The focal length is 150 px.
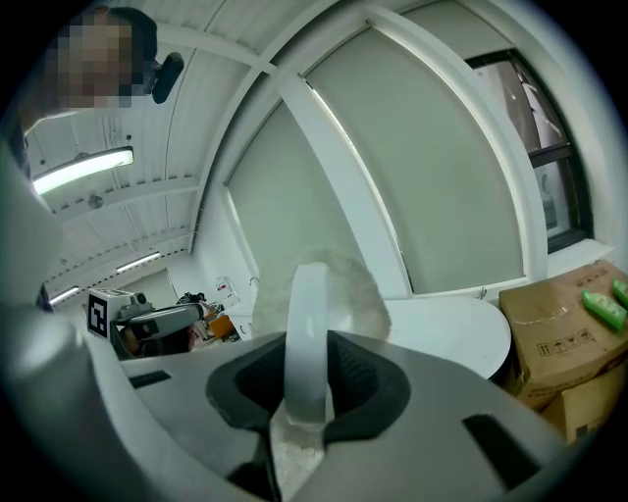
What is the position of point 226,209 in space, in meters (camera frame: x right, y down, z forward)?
(-1.179, -0.599, 1.787)

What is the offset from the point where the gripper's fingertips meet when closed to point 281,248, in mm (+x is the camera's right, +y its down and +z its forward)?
(-344, -109, 1456)

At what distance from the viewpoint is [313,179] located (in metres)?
1.106

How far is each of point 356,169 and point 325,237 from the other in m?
0.581

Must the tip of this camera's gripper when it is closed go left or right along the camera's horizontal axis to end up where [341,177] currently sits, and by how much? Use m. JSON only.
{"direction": "right", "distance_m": 0.185}

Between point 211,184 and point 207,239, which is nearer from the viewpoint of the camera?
point 211,184

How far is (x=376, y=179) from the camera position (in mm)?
865

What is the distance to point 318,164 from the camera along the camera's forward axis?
1.041m

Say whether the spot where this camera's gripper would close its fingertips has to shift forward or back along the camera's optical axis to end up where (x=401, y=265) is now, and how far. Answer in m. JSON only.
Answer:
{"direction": "forward", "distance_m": 0.773}

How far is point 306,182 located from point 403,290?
1.080m

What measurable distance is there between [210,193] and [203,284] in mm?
3221

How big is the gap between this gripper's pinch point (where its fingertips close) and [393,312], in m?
0.926

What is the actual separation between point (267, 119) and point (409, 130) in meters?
1.295

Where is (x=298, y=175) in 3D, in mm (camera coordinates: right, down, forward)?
(-128, -658, 1167)

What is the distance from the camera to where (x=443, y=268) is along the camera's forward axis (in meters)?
0.774

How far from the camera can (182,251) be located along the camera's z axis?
11.939 feet

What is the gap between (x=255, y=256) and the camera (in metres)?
1.904

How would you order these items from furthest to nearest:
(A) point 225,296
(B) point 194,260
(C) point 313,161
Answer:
1. (B) point 194,260
2. (A) point 225,296
3. (C) point 313,161

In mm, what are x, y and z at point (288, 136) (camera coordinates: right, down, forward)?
(-217, -1020, 1088)

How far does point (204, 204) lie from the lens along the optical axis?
2.188 meters

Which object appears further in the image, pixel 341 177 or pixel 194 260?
pixel 194 260

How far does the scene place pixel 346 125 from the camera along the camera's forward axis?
829mm

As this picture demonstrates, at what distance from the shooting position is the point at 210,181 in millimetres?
1823

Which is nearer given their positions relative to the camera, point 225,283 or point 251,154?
point 251,154

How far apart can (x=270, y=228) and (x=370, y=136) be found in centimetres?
125.2

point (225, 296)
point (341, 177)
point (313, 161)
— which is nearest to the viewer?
point (341, 177)

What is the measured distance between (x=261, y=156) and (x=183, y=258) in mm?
4301
